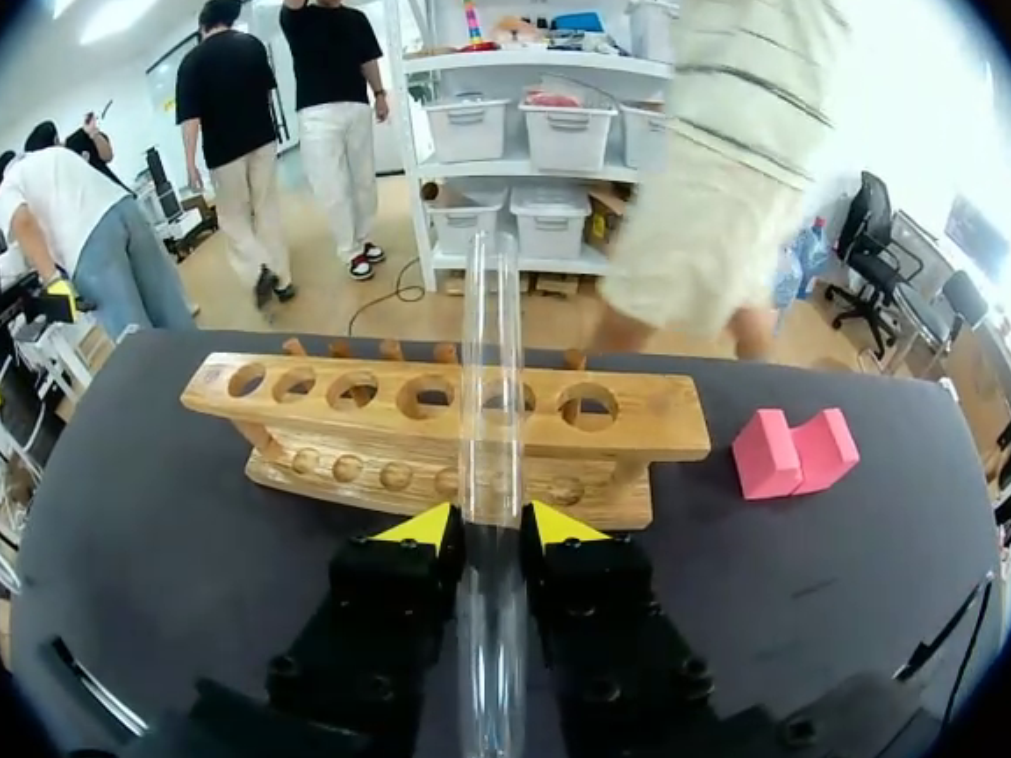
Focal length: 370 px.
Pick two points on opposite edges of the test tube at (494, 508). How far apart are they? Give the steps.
Real size ≈ 1.6 cm
Edge pixels: (462, 508), (520, 508)
Size in the image = 520 - 462 = 58 px
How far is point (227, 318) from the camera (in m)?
1.64
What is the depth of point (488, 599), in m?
0.09
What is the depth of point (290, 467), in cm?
19.1
